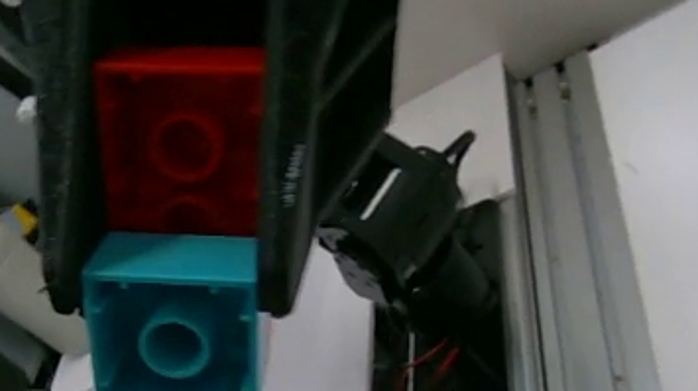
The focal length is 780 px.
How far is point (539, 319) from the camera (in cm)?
51.7
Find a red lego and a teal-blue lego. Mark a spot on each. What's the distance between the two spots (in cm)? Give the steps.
Red lego: at (179, 109), depth ≈ 14.0 cm
Teal-blue lego: at (170, 299), depth ≈ 13.9 cm
Difference in the image plane ≈ 3.5 cm
Depth difference = 14.0 − 13.9 = 0.1 cm
Straight-line distance = √(difference in the image plane² + depth difference²) = √(3.5² + 0.1²) = 3.5 cm
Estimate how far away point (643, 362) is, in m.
0.440
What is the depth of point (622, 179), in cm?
53.2
